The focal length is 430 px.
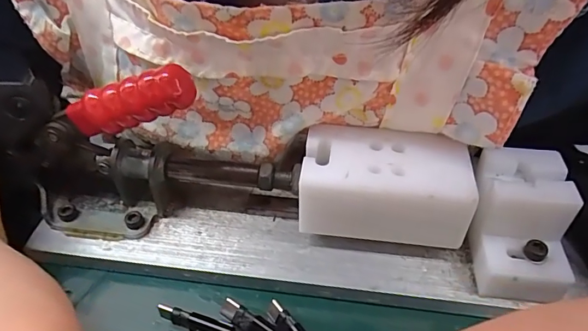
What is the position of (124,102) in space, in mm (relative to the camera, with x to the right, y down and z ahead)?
(-71, -26, 182)

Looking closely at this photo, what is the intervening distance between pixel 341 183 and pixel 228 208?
7.2 centimetres

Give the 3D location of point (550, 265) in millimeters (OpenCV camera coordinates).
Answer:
(104, 41, 175)

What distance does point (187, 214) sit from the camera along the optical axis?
221 millimetres

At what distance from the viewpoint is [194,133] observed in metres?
0.218

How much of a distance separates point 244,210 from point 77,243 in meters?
0.082

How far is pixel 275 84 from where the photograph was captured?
0.635ft

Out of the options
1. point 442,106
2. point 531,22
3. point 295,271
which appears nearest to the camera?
point 531,22

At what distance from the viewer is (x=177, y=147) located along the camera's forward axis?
0.731 ft

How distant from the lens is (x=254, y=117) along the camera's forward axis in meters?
0.209

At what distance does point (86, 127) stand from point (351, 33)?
12.5 centimetres

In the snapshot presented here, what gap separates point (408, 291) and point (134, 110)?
142 mm

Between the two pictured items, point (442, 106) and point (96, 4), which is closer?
point (442, 106)

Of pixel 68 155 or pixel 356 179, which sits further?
pixel 68 155

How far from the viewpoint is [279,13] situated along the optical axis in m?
0.161

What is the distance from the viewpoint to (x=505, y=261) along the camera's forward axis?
0.587ft

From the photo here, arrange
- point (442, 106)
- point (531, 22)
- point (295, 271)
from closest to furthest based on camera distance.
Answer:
1. point (531, 22)
2. point (442, 106)
3. point (295, 271)

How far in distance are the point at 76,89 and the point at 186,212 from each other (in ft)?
0.351

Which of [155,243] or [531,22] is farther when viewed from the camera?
[155,243]

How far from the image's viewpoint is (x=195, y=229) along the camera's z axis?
0.215 metres

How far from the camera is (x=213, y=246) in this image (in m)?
0.207

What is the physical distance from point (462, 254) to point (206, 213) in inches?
4.99

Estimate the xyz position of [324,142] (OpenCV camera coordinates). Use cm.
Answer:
(1.4, -1.1, 19.9)
